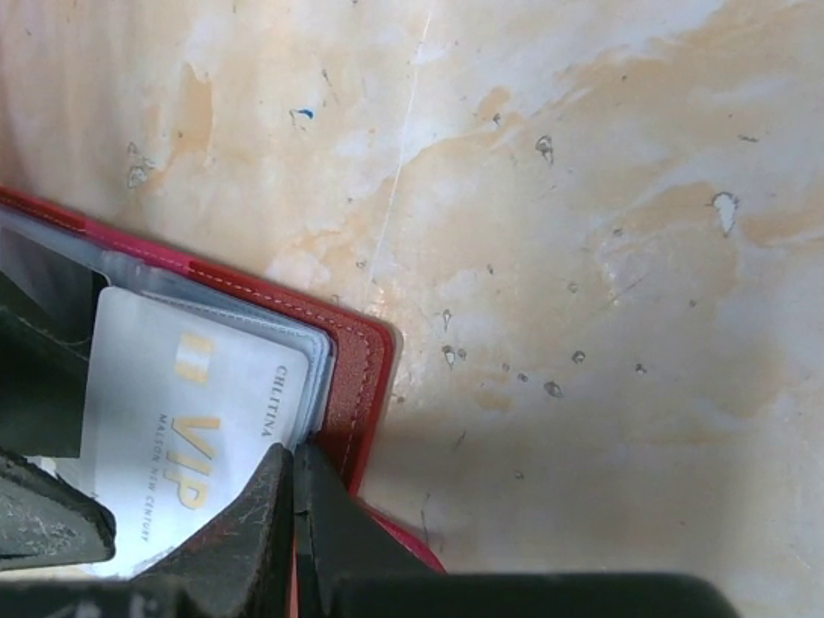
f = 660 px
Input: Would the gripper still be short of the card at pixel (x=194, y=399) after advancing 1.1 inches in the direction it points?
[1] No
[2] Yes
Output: [1] No
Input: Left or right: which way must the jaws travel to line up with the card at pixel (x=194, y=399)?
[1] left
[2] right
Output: [1] left
